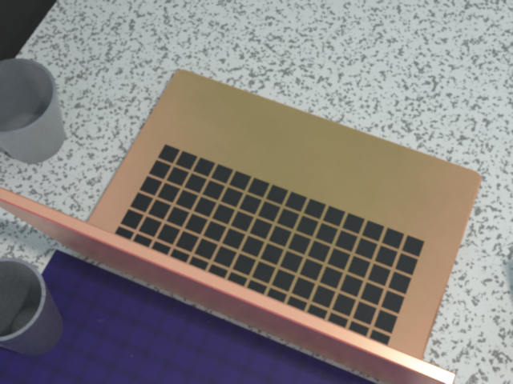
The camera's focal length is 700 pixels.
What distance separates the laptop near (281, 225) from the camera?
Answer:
64.5 cm
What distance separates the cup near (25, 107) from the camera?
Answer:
70.5 cm
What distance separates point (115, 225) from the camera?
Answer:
64.9 cm
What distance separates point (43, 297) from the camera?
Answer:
54.0 cm
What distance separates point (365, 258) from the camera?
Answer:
62.9 cm
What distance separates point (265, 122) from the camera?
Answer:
69.5 cm
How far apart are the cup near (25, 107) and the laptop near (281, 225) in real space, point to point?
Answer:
28.7 cm
